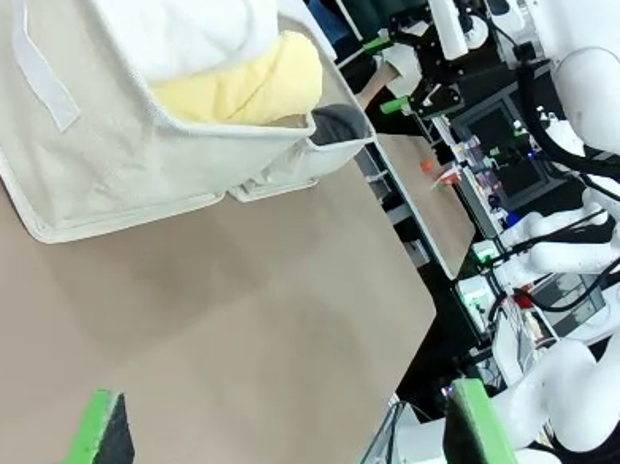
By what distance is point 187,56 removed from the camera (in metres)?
0.406

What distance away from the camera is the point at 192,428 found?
1.335 feet

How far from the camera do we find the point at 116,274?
421mm

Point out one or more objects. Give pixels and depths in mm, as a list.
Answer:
- pale yellow towel [246,91]: 496 mm
- white towel [187,8]: 389 mm

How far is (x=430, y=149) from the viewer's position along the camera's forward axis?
269.6cm

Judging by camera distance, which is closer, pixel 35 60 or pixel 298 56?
pixel 35 60

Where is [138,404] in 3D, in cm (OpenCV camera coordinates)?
(-11.8, 12.0, 37.4)

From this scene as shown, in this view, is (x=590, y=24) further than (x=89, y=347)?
Yes

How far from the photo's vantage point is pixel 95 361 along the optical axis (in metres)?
0.361

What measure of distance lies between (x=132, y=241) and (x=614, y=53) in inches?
22.21

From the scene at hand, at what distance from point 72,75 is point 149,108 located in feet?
0.210

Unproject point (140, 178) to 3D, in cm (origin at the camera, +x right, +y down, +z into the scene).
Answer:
(-11.1, -3.6, 36.6)

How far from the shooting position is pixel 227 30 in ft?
1.338

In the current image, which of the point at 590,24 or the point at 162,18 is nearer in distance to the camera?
the point at 162,18

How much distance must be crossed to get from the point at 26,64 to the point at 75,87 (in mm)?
48

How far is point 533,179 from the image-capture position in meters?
4.088

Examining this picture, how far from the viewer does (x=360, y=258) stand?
910 millimetres

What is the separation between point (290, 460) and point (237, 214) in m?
0.274
